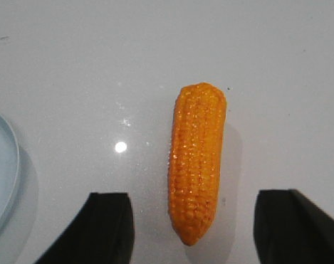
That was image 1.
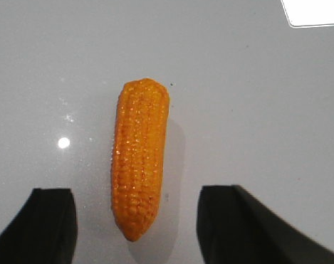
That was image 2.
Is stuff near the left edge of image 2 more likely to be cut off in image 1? no
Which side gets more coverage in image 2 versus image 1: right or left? right
